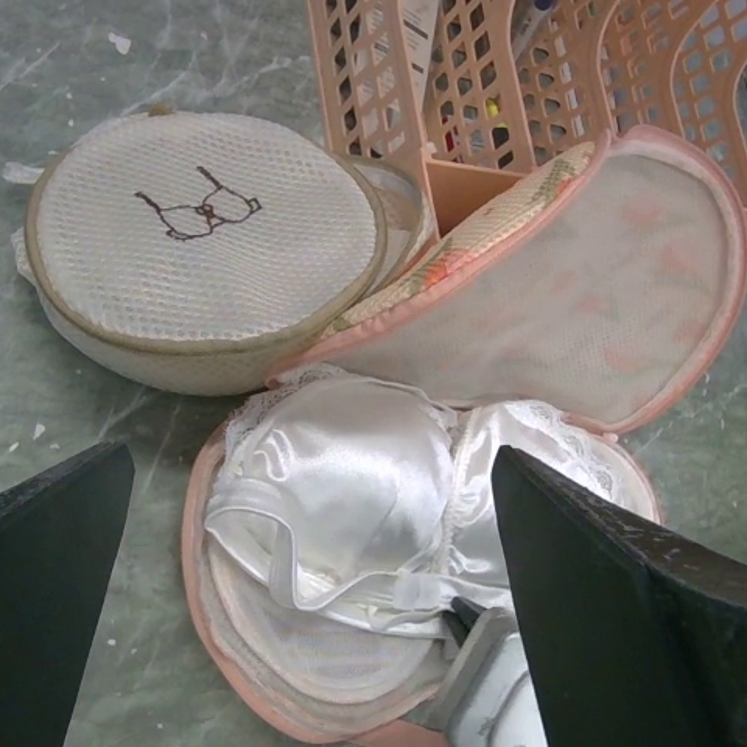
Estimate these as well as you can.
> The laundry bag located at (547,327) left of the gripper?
nope
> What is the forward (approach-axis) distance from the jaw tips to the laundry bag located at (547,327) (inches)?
7.7
